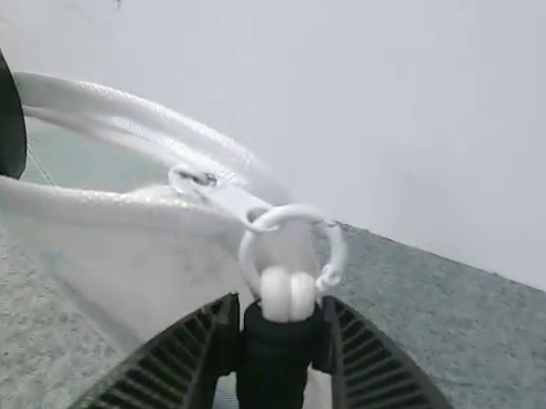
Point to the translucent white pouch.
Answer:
(105,218)

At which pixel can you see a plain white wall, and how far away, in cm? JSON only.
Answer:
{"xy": [415, 51], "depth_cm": 44.4}

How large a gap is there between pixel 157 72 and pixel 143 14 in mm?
69

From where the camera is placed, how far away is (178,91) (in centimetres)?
63.1

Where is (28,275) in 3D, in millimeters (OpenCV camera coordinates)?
(-184, 53, 380)

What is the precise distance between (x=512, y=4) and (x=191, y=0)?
33.7 cm

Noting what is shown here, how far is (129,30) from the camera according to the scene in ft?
2.089

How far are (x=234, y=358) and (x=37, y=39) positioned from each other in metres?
0.767

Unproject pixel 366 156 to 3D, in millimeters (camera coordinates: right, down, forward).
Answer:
(97, -49, 515)

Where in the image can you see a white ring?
(292, 245)

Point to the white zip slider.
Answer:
(199, 177)

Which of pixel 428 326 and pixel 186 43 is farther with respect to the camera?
pixel 186 43

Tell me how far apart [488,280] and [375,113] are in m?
0.190

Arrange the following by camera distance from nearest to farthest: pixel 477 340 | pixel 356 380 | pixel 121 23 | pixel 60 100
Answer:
pixel 356 380
pixel 60 100
pixel 477 340
pixel 121 23

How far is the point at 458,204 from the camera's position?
47.7 centimetres

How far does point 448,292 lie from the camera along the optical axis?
15.32 inches

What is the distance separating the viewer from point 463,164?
459 millimetres

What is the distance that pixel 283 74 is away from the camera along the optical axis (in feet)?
1.748

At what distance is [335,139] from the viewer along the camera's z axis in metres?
0.528

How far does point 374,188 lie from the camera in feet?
1.719

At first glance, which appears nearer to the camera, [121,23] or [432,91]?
[432,91]
